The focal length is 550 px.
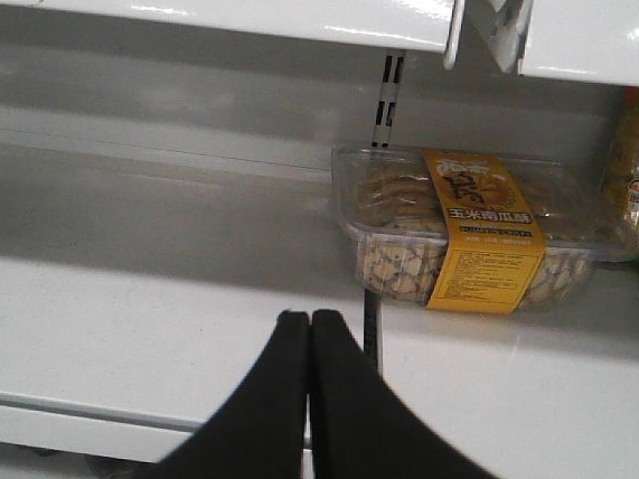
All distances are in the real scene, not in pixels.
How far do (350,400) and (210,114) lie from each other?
0.574m

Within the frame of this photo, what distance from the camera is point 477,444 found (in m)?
0.392

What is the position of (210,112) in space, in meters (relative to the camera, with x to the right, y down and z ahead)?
(-0.122, -0.143, 0.616)

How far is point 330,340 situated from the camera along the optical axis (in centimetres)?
10.1

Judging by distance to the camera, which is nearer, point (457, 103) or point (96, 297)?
point (96, 297)

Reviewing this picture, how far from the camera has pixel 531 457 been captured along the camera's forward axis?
0.387 metres

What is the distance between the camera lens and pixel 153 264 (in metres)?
0.505

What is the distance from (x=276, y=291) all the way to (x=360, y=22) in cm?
31.5

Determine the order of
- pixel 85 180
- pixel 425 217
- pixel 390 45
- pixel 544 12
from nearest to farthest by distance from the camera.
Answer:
pixel 544 12 → pixel 390 45 → pixel 425 217 → pixel 85 180

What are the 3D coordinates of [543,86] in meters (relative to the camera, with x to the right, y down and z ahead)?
(0.229, -0.157, 0.566)

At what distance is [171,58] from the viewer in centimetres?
58.4

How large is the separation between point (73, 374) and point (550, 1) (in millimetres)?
379

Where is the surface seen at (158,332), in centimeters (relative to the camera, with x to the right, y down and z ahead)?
(-12.7, 7.4, 44.1)

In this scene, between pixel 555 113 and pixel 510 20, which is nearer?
pixel 510 20

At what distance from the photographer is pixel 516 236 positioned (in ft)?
1.440

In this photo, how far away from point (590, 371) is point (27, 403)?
0.421 m

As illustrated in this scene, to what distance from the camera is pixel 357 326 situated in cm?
46.7

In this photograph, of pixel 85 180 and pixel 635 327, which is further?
pixel 85 180

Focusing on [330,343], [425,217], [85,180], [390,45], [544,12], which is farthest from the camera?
[85,180]

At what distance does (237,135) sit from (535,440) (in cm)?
42.5

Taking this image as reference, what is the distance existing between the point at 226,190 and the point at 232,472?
0.567 m

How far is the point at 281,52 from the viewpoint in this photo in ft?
1.869

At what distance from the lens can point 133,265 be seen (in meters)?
0.503
